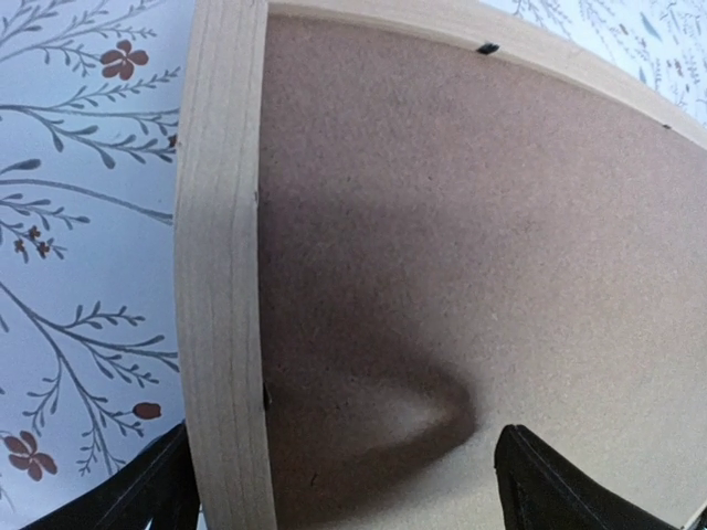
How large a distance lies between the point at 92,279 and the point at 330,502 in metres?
0.094

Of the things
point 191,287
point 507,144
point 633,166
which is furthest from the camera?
point 633,166

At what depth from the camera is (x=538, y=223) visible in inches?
4.65

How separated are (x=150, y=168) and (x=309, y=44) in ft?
0.186

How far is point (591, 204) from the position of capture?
0.419 ft

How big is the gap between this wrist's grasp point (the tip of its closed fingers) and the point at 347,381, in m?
0.020

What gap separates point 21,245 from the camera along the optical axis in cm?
7.9

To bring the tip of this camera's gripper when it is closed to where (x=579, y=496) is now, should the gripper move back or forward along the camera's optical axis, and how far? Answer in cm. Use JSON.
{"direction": "back", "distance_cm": 3.9}

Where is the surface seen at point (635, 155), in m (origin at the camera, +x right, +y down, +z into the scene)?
(0.138, -0.051, 0.141)

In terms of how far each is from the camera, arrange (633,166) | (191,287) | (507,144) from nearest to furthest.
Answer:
1. (191,287)
2. (507,144)
3. (633,166)

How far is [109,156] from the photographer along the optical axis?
8.8 cm

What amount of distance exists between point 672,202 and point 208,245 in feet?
0.728

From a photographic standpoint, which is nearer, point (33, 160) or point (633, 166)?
point (33, 160)

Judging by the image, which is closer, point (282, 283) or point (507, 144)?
point (282, 283)

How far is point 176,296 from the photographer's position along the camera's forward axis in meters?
0.076

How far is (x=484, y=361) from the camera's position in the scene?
110 millimetres

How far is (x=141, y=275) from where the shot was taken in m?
0.092

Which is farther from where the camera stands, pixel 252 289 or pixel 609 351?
pixel 609 351

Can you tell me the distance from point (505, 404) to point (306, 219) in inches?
3.48

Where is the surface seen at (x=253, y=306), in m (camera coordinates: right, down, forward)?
(-0.022, 0.010, 0.082)

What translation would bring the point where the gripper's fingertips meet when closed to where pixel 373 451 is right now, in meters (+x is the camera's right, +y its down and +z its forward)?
(0.006, 0.004, 0.006)

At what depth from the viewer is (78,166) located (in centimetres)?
8.5

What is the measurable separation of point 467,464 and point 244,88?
130 mm

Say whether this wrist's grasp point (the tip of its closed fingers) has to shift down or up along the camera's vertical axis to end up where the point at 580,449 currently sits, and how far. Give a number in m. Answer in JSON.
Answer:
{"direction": "down", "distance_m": 0.030}

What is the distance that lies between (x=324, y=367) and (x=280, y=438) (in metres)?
0.023

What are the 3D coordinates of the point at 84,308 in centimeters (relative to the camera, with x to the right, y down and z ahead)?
(-7.4, 1.4, 8.6)

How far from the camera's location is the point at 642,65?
0.170 m
